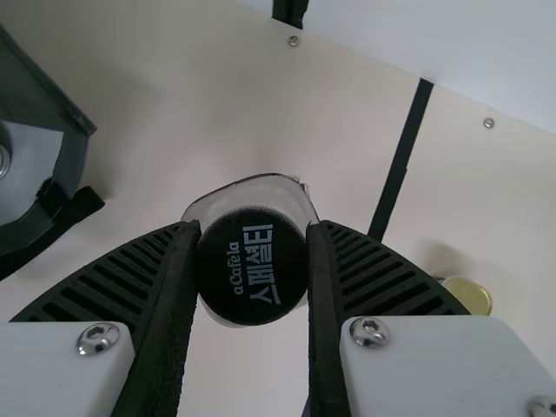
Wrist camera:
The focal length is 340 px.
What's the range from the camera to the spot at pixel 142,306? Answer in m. Looks like 0.078 m.
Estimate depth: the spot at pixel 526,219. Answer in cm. Looks like 39.9 cm.
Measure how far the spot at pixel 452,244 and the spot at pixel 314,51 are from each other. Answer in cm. Somewhere around 27.7 cm.
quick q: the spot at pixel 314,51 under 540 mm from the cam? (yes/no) Yes.
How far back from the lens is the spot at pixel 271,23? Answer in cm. Approximately 40.6 cm.
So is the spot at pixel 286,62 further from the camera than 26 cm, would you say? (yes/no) Yes.
